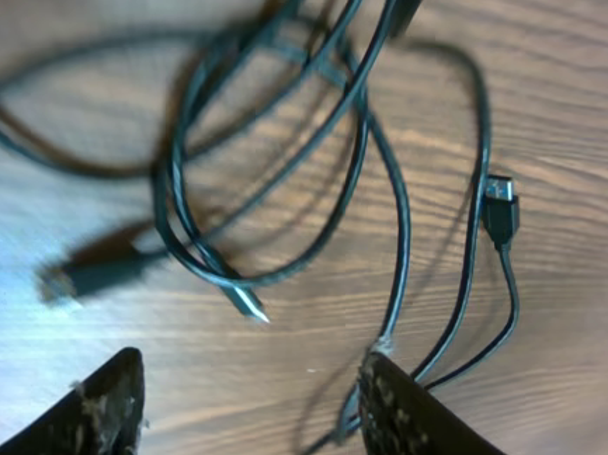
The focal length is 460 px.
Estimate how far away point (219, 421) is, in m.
0.25
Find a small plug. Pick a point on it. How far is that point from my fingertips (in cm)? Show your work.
Where the fingertips would meet: at (252, 373), depth ≈ 9.5 cm
Small plug: at (500, 198), depth ≈ 23.8 cm
Forward = object depth − fingertip depth = 23.8 − 9.5 = 14.3 cm
Right of the fingertips ≈ 12.9 cm
Down from the fingertips ≈ -4.1 cm
Distance = √(forward² + right² + down²) = √(14.3² + 12.9² + (-4.1)²) = 19.7 cm
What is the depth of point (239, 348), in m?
0.23
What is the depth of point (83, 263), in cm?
17.8
